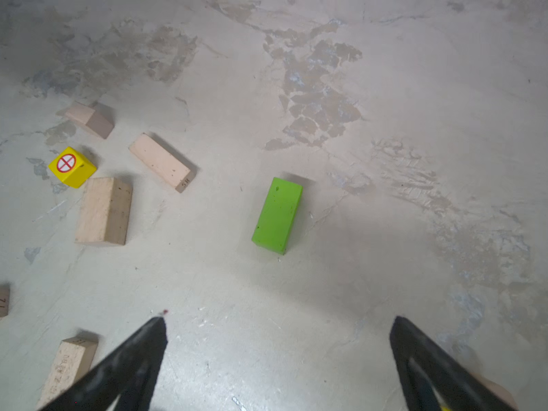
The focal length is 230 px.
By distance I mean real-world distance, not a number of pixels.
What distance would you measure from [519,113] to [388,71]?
0.150 meters

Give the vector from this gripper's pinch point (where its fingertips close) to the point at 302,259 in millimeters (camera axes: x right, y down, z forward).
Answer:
(27, 0, 131)

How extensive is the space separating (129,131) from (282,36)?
0.740ft

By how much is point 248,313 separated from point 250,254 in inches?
2.00

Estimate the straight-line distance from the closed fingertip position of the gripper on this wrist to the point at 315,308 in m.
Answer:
0.131

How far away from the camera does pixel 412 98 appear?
267mm

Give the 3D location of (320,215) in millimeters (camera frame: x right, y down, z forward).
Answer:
(48, 9, 237)

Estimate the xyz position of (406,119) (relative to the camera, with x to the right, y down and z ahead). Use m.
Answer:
(0.152, -0.092, 0.260)

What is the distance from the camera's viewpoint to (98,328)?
0.734 ft

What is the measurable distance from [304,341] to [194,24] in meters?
0.393

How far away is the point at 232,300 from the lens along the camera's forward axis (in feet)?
0.725

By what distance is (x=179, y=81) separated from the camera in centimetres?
29.7

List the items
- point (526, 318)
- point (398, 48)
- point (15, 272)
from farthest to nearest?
point (398, 48) > point (15, 272) > point (526, 318)

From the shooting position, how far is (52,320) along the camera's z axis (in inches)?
8.99

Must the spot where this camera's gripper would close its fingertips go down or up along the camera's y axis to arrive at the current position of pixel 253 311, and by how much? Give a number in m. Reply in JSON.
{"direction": "down", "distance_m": 0.043}

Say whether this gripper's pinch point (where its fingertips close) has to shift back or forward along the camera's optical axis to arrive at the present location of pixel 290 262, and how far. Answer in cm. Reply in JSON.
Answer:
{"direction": "forward", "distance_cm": 13.2}

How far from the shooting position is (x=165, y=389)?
0.675 ft

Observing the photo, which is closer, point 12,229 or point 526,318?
point 526,318

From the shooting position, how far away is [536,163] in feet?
0.775

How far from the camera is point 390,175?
243 millimetres

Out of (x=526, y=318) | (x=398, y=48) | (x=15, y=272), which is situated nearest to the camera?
(x=526, y=318)

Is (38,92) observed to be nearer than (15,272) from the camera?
No

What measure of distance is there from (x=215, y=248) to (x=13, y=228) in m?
0.224

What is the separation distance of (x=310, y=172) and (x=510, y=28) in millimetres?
320

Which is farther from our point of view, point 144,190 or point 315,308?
point 144,190

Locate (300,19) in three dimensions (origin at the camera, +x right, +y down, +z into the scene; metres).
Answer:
(0.037, -0.238, 0.312)

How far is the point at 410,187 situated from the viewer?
0.782 feet
